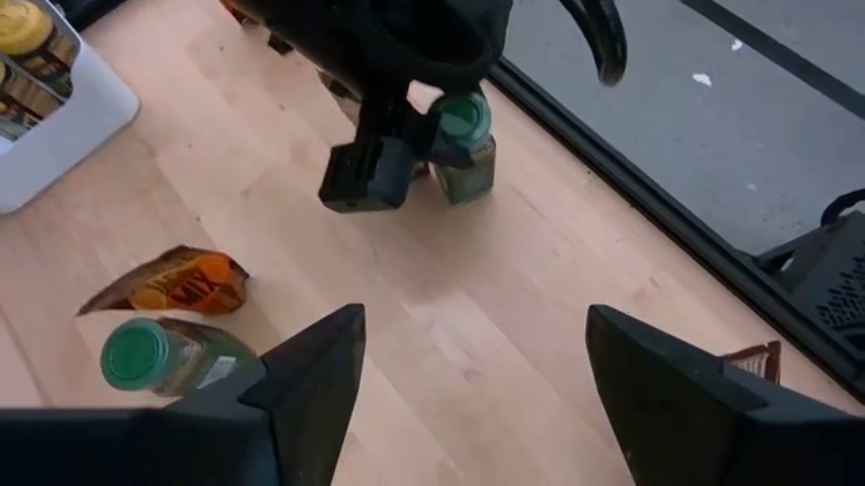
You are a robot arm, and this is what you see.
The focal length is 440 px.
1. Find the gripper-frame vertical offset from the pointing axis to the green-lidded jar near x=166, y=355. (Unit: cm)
10.4cm down
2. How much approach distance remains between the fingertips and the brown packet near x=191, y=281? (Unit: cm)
21.0cm
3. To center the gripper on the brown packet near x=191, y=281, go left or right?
left
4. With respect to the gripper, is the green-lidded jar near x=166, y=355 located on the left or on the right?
left
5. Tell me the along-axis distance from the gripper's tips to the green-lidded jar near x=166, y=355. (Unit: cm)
13.2cm
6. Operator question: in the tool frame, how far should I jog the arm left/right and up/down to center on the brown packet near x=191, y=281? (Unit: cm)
19.9cm left, 9.0cm down
